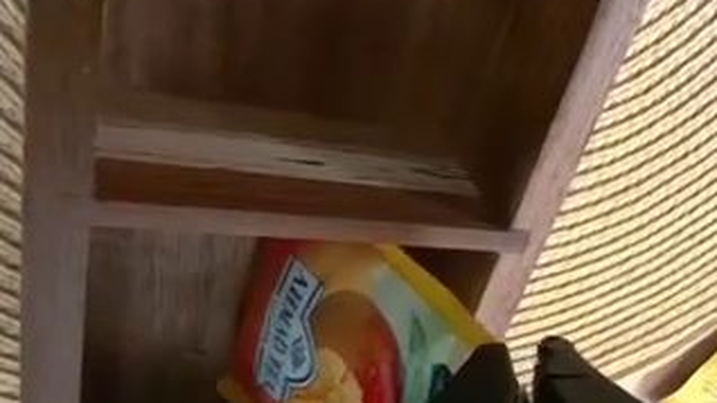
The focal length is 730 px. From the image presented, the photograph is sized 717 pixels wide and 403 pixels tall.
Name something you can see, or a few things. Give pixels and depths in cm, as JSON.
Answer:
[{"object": "wooden tray", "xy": [64, 287], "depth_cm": 11.7}, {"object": "orange tea packet", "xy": [339, 359], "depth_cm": 14.3}]

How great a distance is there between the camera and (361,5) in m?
0.145

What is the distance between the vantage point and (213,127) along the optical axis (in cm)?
13.9

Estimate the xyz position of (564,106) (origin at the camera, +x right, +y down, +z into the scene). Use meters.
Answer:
(0.032, -0.015, 0.113)

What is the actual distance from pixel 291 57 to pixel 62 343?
2.58 inches

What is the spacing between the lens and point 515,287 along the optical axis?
132 millimetres

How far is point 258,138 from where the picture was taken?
0.139 m

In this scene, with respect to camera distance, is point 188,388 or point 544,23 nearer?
point 544,23

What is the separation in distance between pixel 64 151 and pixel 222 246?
6.3 centimetres

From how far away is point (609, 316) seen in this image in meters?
0.225

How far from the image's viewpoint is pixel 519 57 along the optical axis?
0.128 meters

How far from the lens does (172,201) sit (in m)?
0.116

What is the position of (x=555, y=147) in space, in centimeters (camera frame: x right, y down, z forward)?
(3.2, -0.9, 11.7)

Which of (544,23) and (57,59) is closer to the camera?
(57,59)

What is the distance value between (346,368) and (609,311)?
0.382 ft

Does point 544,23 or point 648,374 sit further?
point 648,374

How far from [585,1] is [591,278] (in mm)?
121

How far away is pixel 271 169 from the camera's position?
0.429ft
